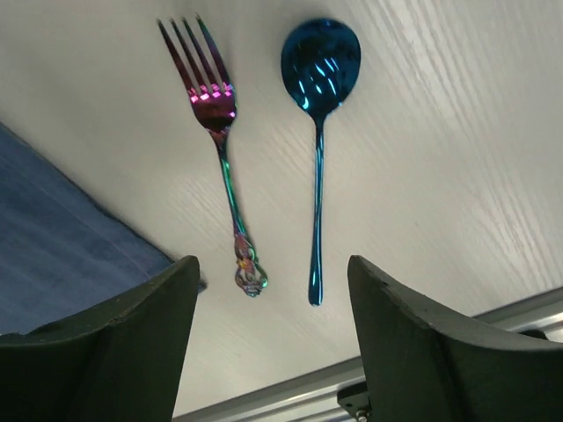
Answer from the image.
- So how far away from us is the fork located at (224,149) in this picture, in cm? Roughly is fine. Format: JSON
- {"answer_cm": 21}
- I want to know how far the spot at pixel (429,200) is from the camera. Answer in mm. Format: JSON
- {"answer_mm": 225}
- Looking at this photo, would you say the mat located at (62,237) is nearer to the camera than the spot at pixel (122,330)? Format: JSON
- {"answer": false}
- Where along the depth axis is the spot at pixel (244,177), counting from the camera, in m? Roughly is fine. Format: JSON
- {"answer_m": 0.22}
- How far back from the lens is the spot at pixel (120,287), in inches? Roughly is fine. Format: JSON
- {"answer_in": 11}
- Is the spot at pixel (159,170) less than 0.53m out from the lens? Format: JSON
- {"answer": true}
